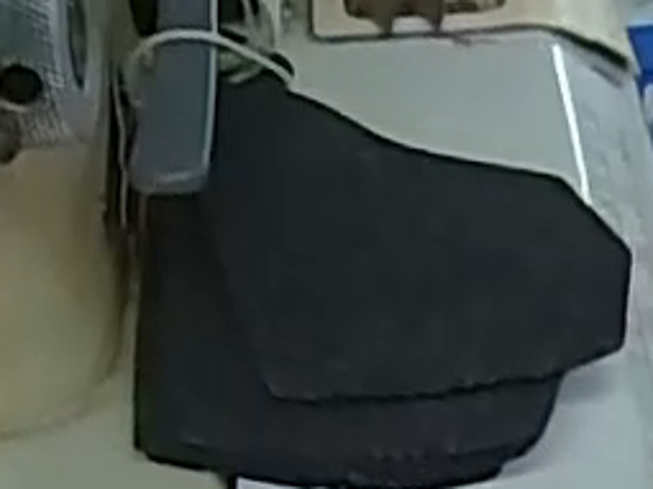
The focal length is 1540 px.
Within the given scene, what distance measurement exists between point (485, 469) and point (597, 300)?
0.168 feet

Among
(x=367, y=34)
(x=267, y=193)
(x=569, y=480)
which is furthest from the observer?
(x=367, y=34)

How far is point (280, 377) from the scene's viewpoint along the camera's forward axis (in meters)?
0.361

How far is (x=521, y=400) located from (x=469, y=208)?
0.214 feet

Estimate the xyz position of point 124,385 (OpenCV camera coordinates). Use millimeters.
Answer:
(-50, 35, 380)

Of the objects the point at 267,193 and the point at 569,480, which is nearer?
the point at 569,480

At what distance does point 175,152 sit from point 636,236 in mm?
138

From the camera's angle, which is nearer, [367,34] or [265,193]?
[265,193]

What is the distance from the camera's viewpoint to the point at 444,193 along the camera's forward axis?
40.5 centimetres

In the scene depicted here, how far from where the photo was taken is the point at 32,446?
37.4 cm

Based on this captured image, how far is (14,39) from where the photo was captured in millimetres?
240

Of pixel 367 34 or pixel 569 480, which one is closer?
pixel 569 480

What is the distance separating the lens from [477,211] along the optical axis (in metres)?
0.399

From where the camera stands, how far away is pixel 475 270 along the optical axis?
383 millimetres

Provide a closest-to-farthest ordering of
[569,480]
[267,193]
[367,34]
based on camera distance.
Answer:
[569,480]
[267,193]
[367,34]

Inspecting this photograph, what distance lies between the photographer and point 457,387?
356 millimetres

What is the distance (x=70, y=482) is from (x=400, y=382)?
0.082 metres

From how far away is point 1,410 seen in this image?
369mm

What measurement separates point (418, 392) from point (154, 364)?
6.4 cm

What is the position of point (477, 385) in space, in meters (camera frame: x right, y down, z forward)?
(0.035, 0.033, 0.357)

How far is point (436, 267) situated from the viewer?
0.384 m

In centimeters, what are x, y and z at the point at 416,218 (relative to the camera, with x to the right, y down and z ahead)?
(2.3, -0.7, 39.7)

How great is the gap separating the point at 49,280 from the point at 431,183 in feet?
0.344
